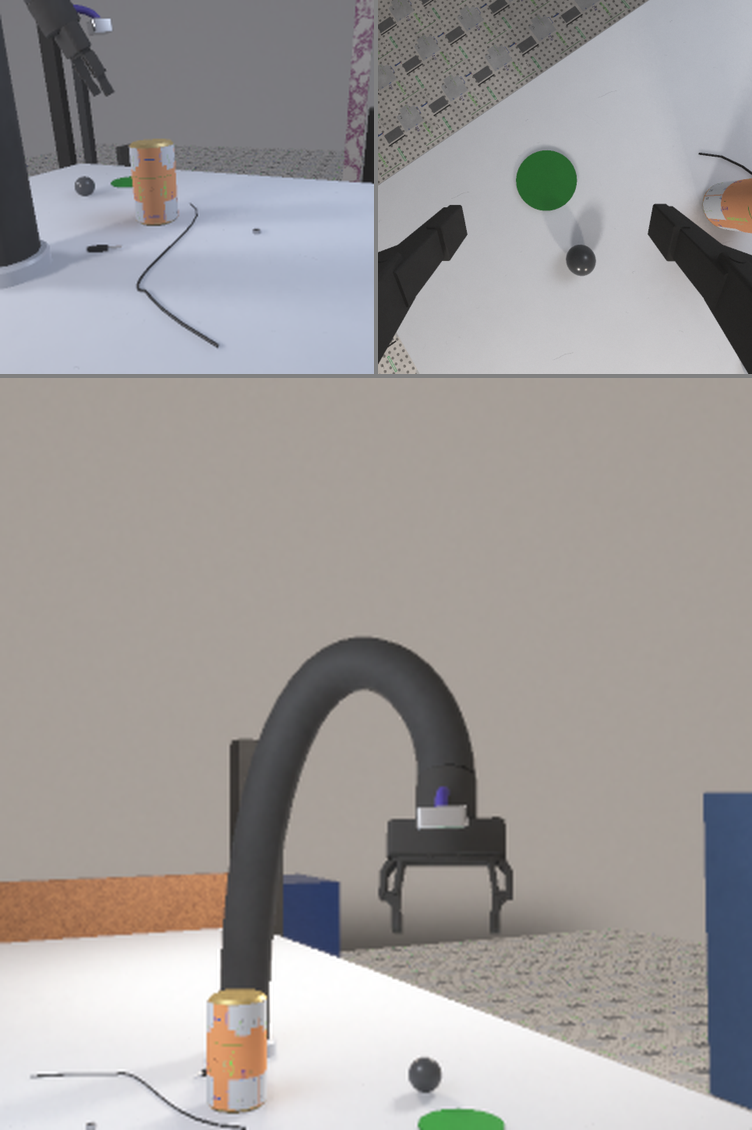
Could you estimate how far the coaster at column 546, row 180 is from the camera? Tell me briefly.
Answer:
Around 30.3 cm.
How far away does the spot at column 592, row 13 sit from the point where this was shot? Tell me briefly.
Answer:
Roughly 103.1 cm.
Which is closer to the camera if you compare the spot at column 443, row 9 and the ball at column 581, row 260? Answer in a sentence.
Answer:
The ball at column 581, row 260 is the nearer one.
